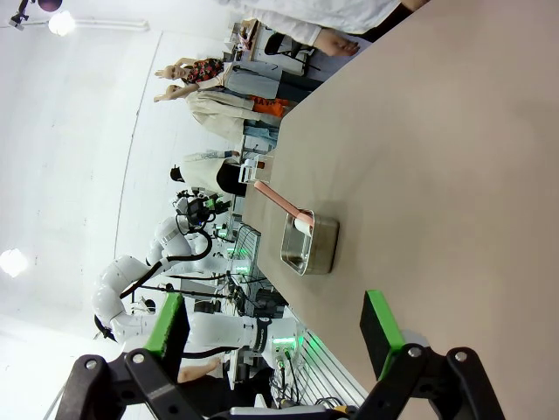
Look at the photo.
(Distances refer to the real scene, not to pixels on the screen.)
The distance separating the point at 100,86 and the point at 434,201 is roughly 488 cm.
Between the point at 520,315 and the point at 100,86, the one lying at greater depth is the point at 100,86.
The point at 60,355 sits 318 cm from the camera.
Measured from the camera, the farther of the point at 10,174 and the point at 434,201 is the point at 10,174.
